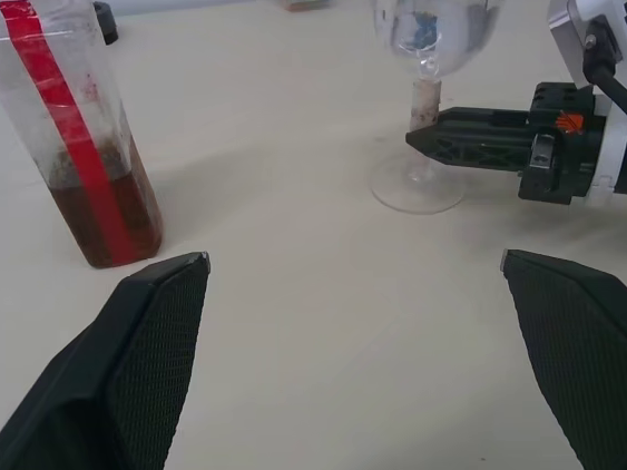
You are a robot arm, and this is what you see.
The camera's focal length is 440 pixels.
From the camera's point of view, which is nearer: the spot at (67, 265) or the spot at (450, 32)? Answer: spot at (450, 32)
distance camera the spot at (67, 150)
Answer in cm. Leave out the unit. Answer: 20.5
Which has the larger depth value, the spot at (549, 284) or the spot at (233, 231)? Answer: spot at (233, 231)
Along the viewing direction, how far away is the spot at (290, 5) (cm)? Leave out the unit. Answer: 64.9
